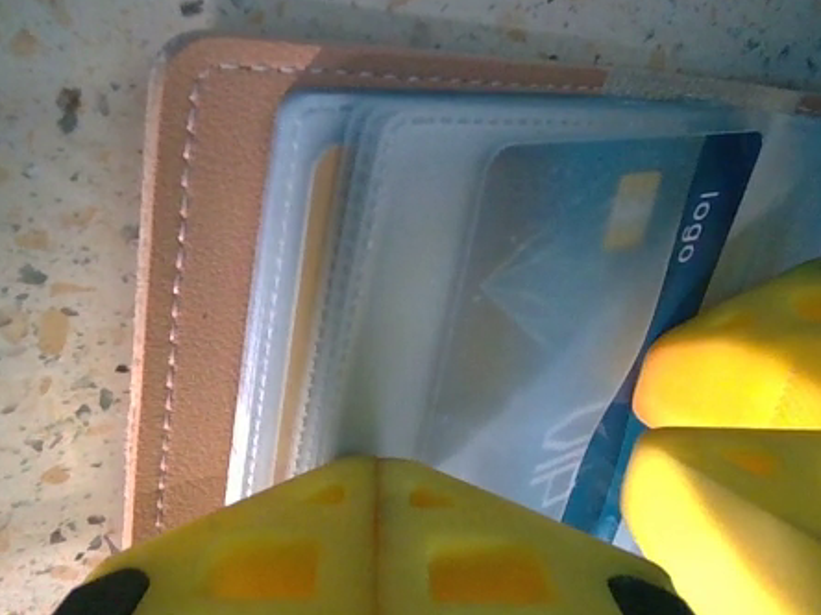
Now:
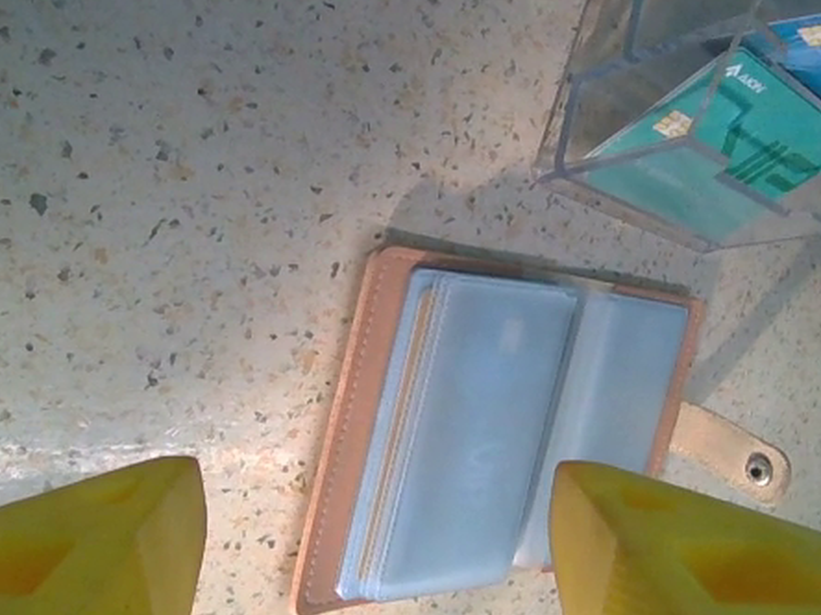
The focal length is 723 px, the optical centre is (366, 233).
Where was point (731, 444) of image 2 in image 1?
out of view
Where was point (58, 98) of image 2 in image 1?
out of view
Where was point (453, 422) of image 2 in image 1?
[428, 424]
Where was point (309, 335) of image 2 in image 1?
[27, 276]
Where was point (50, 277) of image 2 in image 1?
out of view
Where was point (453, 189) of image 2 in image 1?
out of view
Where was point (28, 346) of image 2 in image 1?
out of view
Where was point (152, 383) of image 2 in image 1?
out of view
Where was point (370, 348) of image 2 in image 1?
[192, 299]
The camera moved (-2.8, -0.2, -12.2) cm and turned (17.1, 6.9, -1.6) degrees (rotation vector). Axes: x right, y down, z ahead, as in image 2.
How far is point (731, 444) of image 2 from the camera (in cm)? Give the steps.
Same point in image 1: out of view, so can't triangulate
Depth ≈ 26.7 cm
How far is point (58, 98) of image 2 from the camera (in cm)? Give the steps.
Same point in image 1: out of view, so can't triangulate
Depth ≈ 14.2 cm
